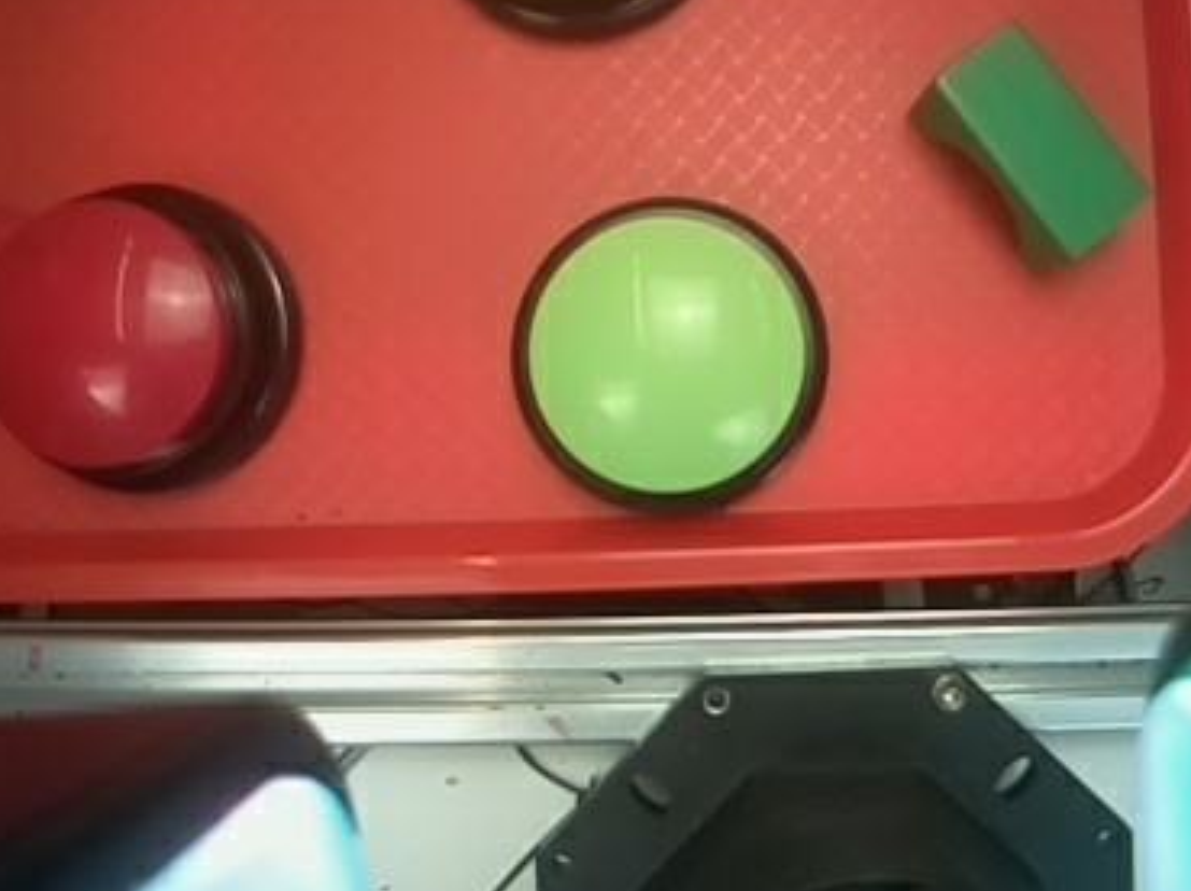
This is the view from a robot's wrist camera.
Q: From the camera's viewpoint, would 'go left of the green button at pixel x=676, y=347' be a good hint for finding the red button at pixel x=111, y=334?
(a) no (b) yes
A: (b)
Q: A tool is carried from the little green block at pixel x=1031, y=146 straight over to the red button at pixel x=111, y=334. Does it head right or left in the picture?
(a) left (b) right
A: (a)
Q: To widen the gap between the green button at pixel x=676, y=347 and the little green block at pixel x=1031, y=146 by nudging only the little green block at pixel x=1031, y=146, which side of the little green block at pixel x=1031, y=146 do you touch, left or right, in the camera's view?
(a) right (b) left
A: (b)
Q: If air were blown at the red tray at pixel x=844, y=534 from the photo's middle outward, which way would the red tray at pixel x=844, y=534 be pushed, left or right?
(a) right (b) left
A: (a)
